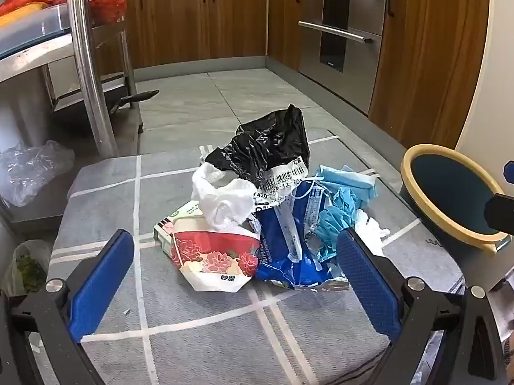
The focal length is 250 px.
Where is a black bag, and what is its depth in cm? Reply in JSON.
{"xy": [269, 142], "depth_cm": 28.2}
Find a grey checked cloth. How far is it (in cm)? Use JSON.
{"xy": [259, 356], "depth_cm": 17.8}
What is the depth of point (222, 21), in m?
1.49
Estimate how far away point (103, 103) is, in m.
0.39
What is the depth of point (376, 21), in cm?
68.1
